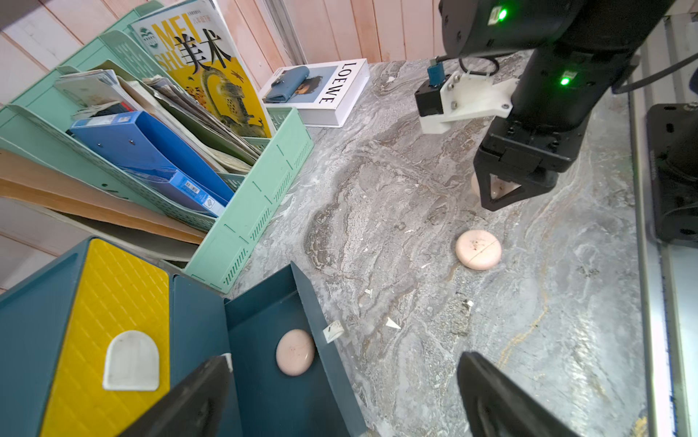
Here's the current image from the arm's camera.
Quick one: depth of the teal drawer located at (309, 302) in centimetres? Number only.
29.6
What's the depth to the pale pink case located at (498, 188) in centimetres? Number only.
26.1
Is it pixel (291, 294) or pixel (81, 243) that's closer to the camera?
pixel (81, 243)
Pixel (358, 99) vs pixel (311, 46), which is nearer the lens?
pixel (358, 99)
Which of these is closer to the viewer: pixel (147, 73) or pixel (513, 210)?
pixel (513, 210)
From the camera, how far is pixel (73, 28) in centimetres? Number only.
37.9
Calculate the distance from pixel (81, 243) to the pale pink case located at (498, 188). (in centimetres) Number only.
37.2
